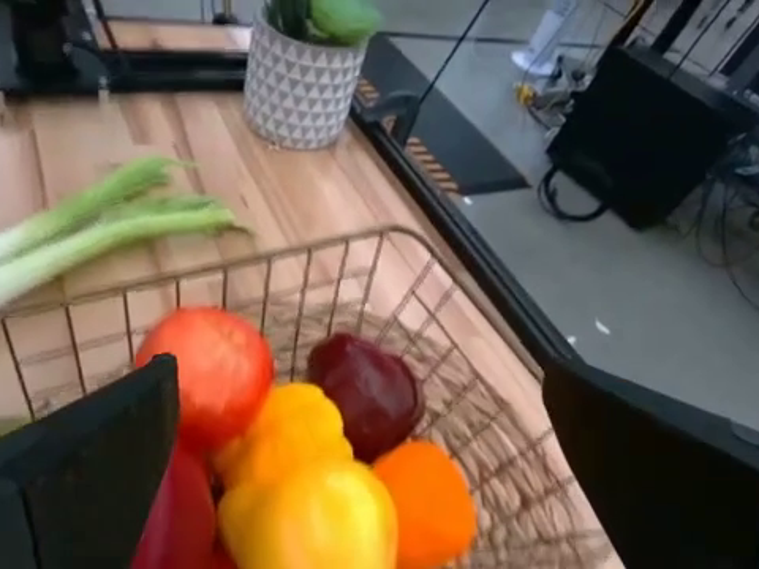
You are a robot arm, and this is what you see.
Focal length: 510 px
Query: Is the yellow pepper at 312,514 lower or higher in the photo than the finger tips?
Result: lower
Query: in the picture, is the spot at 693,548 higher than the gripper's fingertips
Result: no
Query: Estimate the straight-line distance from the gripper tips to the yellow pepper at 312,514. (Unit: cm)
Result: 13.4
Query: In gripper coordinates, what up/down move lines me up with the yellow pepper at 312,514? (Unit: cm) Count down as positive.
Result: 11.1
